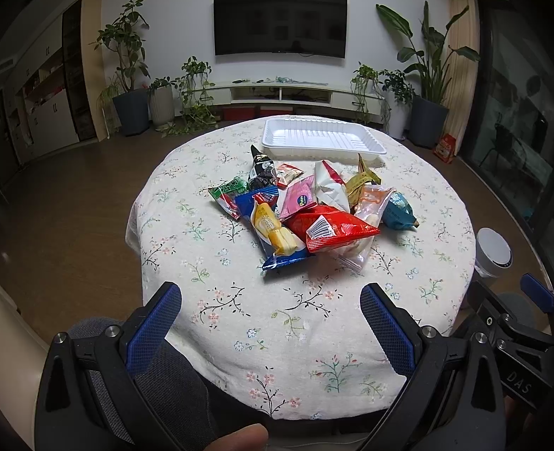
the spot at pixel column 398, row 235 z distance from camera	32.6 cm
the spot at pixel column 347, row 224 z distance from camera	24.1 cm
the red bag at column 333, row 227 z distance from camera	23.6 cm
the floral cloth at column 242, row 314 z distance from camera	22.5 cm
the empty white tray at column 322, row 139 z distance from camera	59.7 cm
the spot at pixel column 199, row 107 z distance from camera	202.3 cm
